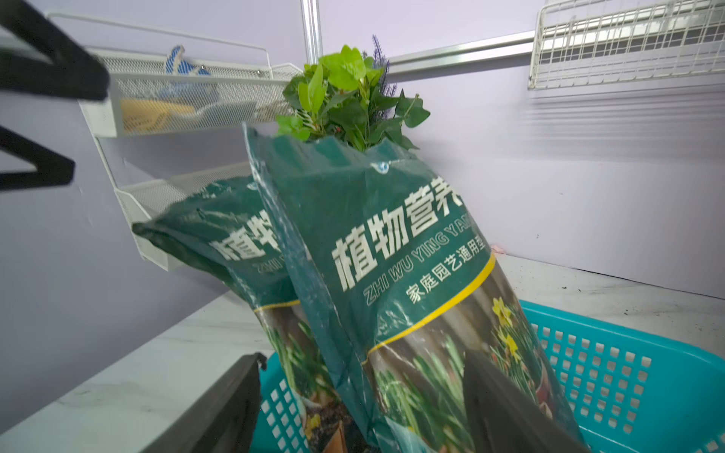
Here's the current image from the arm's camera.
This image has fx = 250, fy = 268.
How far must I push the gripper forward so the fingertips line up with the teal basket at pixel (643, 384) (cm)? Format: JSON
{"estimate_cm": 8.7}
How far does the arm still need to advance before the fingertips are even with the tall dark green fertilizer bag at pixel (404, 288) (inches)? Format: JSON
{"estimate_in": 3.0}
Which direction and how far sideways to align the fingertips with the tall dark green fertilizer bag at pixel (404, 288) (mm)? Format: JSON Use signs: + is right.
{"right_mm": 31}
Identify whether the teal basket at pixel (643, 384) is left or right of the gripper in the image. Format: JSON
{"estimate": "right"}
